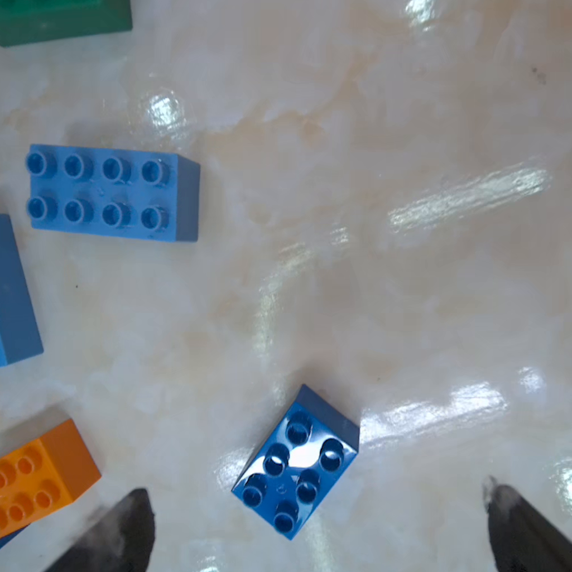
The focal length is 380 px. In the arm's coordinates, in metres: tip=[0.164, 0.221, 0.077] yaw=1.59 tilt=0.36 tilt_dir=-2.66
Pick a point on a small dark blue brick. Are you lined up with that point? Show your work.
Small dark blue brick: pixel (296, 460)
Spot straight below the gripper: (345, 397)
Gap right in the image ≈ -0.017 m
Gap up in the image ≈ -0.019 m
Image right, in the arm's axes = (cos(yaw), sin(yaw)) = (cos(1.59), sin(1.59)) = (-0.019, 1.000)
Image up, in the arm's axes = (-sin(yaw), cos(yaw)) = (-1.000, -0.019)
Move = gap right × image right + gap up × image up = -0.017 × (-0.019, 1.000) + (-0.019) × (-1.000, -0.019) = (0.019, -0.017) m
New position = tip + move = (0.164, 0.221) + (0.019, -0.017) = (0.183, 0.204) m
Length of the move = √(0.019² + (-0.017)²) = 0.025 m
Lined up (within 0.02 m)? 0.025 ≥ 0.02, so no
